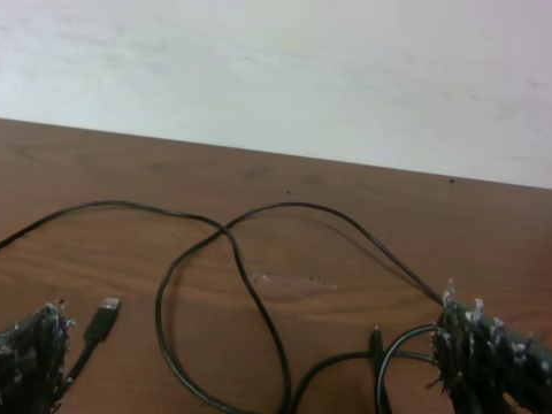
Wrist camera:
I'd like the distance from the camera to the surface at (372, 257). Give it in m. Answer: 0.419 m
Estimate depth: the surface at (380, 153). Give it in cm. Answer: 62.3 cm
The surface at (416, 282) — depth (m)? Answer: 0.394 m
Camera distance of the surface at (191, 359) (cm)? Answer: 27.0 cm
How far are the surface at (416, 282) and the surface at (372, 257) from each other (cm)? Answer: 5.1 cm
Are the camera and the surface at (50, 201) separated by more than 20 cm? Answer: yep
